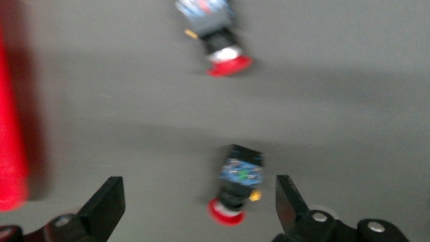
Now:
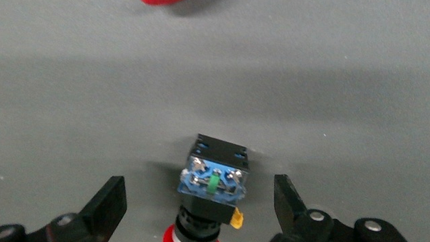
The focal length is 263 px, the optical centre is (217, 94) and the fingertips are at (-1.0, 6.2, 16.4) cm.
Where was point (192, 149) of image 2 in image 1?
[229, 154]
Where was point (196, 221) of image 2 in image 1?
[231, 195]
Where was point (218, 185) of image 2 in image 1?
[244, 175]
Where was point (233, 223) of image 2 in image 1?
[253, 197]
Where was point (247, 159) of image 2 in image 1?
[262, 160]
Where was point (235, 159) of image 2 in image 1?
[255, 160]
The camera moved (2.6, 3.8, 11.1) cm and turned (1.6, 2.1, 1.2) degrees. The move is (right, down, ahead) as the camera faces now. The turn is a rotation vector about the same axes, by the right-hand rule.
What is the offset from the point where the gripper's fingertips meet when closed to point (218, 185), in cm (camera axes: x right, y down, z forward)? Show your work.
In image 1: (244, 175)
Lens distortion: too large to triangulate
Depth ≈ 14.2 cm
Right of the camera = (x − centre x) × depth ÷ focal length = (218 − 217) × 14.2 ÷ 263 = 0.1 cm
Down from the camera = (y − centre y) × depth ÷ focal length = (185 − 94) × 14.2 ÷ 263 = 4.9 cm
From the fingertips = (right, down, depth) − fingertips = (0.1, 4.9, 14.2) − (-1.0, 6.2, 16.4) = (1.1, -1.3, -2.2) cm
Is that point where the fingertips would close? maybe
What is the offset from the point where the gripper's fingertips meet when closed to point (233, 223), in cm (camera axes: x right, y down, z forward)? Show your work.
In image 1: (253, 197)
Lens distortion: small, but the parallax is too slight for a reliable depth
Depth ≈ 15.4 cm
Right of the camera = (x − centre x) × depth ÷ focal length = (233 − 217) × 15.4 ÷ 263 = 0.9 cm
Down from the camera = (y − centre y) × depth ÷ focal length = (223 − 94) × 15.4 ÷ 263 = 7.6 cm
From the fingertips = (right, down, depth) − fingertips = (0.9, 7.6, 15.4) − (-1.0, 6.2, 16.4) = (1.9, 1.4, -1.0) cm
Is that point where the fingertips would close? maybe
